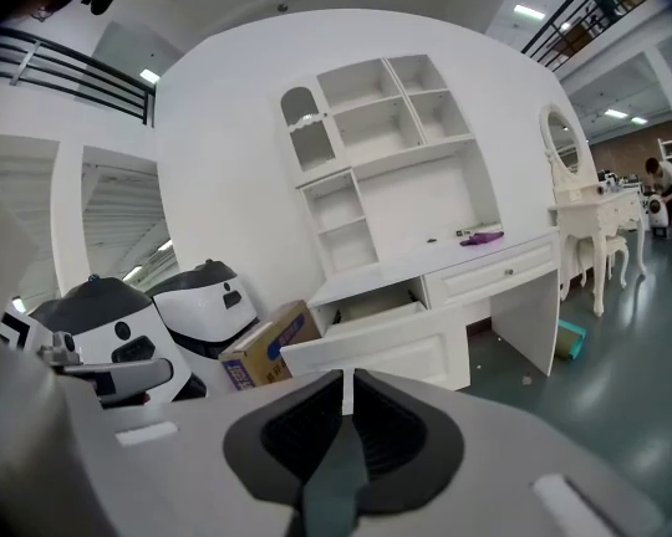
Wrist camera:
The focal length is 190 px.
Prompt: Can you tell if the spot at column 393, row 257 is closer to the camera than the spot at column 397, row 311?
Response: No

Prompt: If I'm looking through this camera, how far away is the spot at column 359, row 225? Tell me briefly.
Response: Roughly 112.8 cm.

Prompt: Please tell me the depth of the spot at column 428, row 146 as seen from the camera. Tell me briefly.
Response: Roughly 77.7 cm from the viewpoint.

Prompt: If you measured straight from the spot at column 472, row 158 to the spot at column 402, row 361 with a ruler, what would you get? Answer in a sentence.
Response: It comes to 112.0 cm.

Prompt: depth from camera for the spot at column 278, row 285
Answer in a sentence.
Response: I'd say 123.7 cm.

